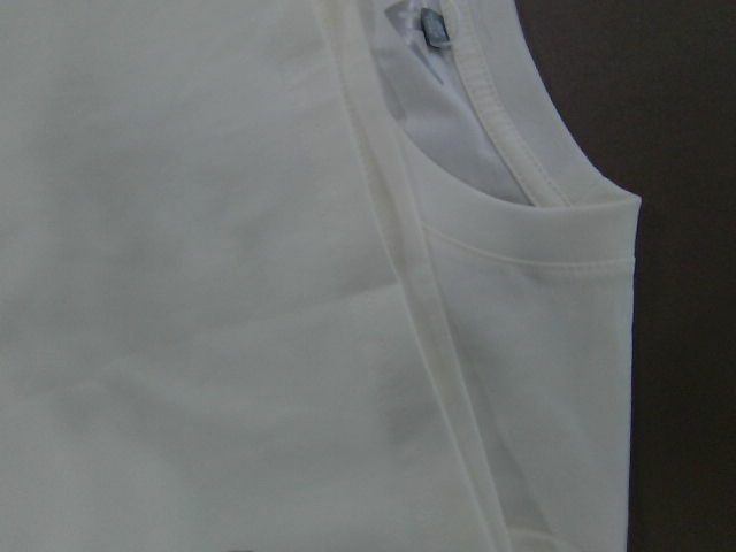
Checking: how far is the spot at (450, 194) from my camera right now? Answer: 19.4 cm
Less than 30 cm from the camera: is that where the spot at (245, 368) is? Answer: Yes
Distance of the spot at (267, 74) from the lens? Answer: 20.5 cm
